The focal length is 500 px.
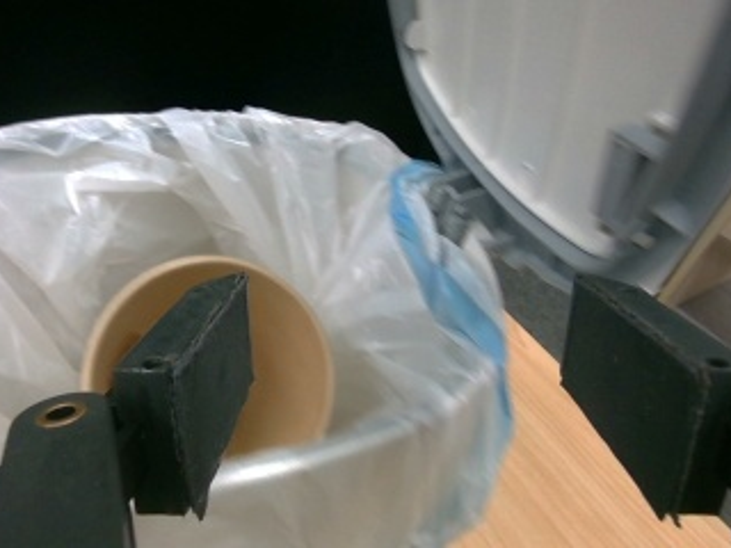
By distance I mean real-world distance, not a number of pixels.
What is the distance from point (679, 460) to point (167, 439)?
0.236ft

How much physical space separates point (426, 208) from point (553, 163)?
0.189 ft

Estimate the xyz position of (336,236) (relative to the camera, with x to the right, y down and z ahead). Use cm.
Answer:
(-1.3, -1.8, 23.2)

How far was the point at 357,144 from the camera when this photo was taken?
0.813 feet

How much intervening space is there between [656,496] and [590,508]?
1.184 feet

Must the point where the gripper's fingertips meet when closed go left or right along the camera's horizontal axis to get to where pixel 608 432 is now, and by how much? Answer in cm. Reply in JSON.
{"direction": "right", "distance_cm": 3.3}

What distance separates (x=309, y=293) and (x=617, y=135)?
154 millimetres

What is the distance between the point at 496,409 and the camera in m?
0.152

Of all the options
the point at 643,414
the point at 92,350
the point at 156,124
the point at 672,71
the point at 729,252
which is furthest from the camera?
the point at 729,252

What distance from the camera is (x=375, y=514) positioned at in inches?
5.78

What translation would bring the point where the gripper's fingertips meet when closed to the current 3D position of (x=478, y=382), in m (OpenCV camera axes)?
(0.024, 0.025, 0.033)

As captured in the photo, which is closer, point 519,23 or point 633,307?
point 633,307

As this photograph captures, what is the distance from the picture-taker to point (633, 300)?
8.4 cm

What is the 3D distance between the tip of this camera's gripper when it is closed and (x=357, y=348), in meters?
0.085

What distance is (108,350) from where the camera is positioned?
139 mm

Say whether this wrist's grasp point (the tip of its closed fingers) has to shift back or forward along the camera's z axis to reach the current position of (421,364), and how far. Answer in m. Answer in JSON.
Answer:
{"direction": "forward", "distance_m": 0.052}

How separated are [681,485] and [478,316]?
0.093 metres

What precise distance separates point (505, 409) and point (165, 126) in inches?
7.69

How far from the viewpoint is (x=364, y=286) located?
0.207 metres

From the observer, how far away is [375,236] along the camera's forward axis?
0.699ft

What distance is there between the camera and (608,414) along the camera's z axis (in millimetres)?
86

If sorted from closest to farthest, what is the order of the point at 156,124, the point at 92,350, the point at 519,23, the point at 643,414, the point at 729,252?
the point at 643,414
the point at 92,350
the point at 519,23
the point at 156,124
the point at 729,252

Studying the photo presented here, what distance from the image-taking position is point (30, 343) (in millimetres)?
187

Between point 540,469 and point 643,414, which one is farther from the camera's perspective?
point 540,469

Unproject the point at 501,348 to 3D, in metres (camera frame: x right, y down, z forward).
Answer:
(0.043, 0.023, 0.156)

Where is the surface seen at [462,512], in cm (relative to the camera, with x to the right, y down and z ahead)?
(3.3, 8.0, 16.7)

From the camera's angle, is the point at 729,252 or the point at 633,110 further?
the point at 729,252
